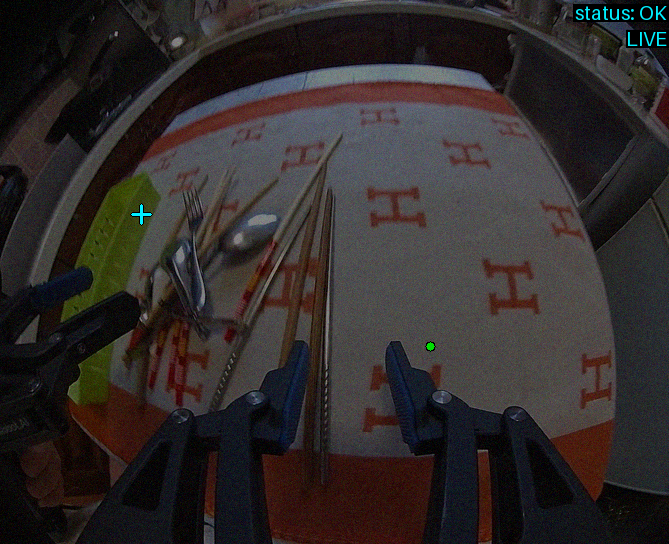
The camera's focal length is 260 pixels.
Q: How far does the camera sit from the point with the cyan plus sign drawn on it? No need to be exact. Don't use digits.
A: twenty-four centimetres
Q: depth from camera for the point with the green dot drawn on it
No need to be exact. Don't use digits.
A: sixteen centimetres
